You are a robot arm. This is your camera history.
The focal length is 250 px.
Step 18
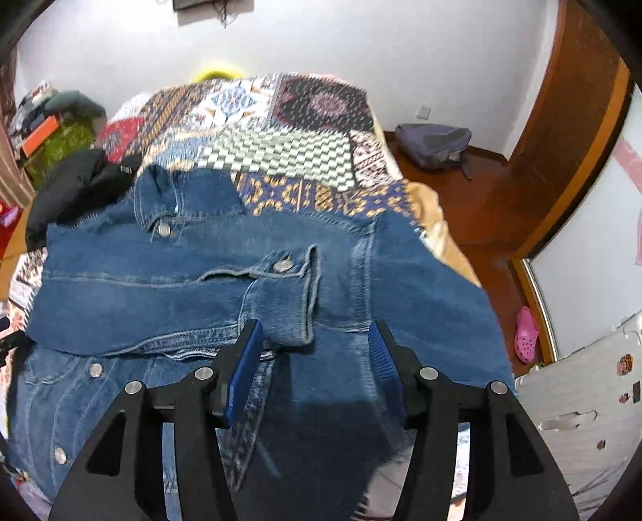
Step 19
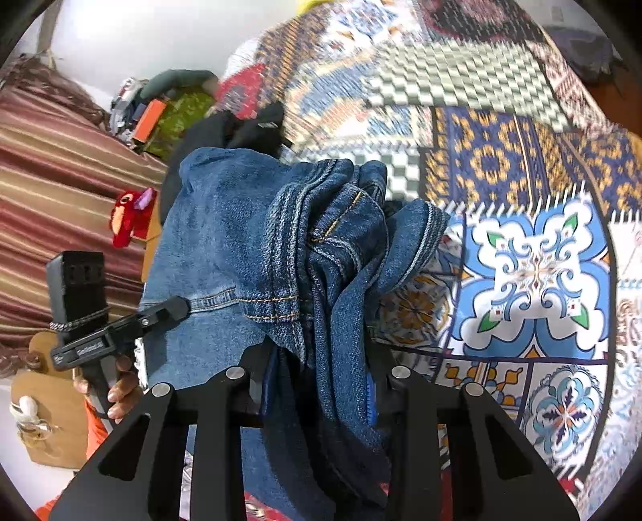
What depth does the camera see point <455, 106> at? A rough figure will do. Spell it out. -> Nineteen centimetres
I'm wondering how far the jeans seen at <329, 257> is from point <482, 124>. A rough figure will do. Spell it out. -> Twenty-four centimetres
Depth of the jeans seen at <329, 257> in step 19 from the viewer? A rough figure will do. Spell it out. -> Nine centimetres
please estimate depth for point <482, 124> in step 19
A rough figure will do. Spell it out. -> Eighteen centimetres
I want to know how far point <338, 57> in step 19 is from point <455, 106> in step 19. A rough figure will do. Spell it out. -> Twenty-six centimetres
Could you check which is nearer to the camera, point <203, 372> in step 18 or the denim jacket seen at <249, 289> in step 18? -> Point <203, 372> in step 18
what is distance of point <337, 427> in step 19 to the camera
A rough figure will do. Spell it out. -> Seven centimetres
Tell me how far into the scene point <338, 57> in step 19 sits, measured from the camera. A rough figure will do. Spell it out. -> Thirty-two centimetres
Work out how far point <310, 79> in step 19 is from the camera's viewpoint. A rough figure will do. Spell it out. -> Thirty-three centimetres
